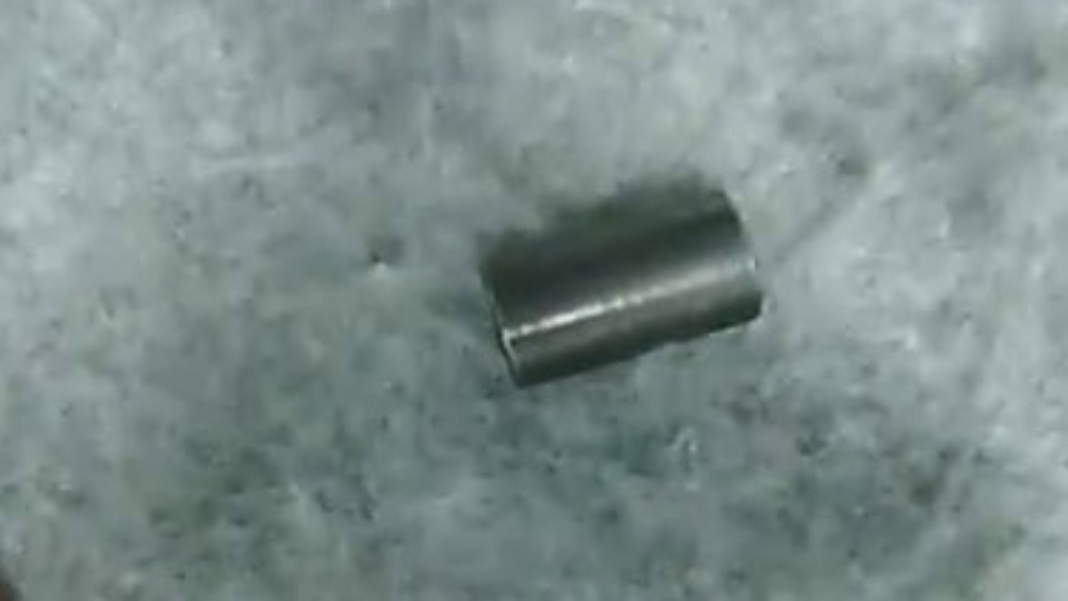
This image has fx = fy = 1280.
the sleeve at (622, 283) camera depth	16.2 cm
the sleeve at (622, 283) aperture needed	3.3 cm
